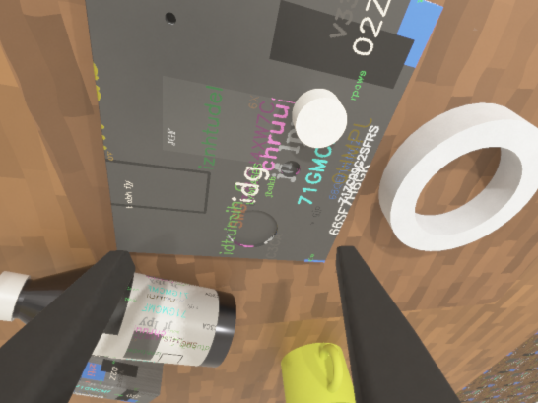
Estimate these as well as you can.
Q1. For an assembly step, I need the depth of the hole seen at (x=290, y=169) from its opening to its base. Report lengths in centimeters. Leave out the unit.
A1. 0.5

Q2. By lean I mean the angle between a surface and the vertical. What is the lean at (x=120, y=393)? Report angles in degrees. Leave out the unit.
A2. 88

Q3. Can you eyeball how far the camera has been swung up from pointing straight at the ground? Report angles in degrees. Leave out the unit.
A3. 38

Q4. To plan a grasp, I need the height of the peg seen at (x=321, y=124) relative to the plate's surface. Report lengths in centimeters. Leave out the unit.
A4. 1.2

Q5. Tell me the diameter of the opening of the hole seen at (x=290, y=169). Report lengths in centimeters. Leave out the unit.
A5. 1.2

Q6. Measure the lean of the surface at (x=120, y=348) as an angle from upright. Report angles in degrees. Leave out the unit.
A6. 81

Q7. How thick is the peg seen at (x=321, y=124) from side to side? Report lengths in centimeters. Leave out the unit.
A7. 2.8

